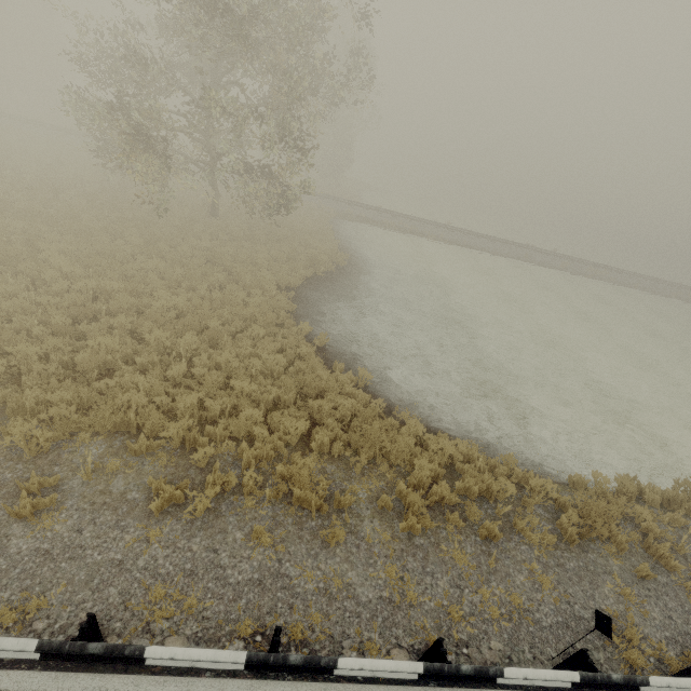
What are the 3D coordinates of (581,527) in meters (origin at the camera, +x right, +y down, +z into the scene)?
(5.04, 3.89, 7.39)

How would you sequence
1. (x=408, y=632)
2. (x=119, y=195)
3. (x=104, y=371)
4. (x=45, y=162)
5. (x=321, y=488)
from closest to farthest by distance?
(x=408, y=632), (x=321, y=488), (x=104, y=371), (x=119, y=195), (x=45, y=162)

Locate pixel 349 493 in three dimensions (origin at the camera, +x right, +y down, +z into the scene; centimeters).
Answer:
(7, 291, 676)

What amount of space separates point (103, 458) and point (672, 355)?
27.7m

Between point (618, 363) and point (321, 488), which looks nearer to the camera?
point (321, 488)

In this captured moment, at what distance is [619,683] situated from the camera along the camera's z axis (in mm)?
4258

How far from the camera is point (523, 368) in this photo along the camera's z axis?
1423cm

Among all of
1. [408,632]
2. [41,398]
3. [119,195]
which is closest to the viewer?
[408,632]

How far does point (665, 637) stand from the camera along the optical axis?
5.83 m

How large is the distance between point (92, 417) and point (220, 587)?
3926 millimetres

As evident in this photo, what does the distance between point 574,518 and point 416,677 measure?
5071 mm

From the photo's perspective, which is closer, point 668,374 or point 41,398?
point 41,398

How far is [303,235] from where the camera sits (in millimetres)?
20359

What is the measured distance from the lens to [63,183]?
58.8 ft

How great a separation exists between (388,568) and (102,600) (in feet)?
13.3

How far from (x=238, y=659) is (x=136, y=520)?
2.88 metres

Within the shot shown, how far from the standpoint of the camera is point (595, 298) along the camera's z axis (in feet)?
95.5

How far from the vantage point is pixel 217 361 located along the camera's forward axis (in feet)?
28.7

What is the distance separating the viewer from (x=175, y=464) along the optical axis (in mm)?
6434

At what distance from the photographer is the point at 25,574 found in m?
4.58

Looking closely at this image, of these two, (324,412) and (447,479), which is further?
(324,412)

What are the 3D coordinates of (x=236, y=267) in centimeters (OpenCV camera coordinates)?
(-453, -327, 1441)
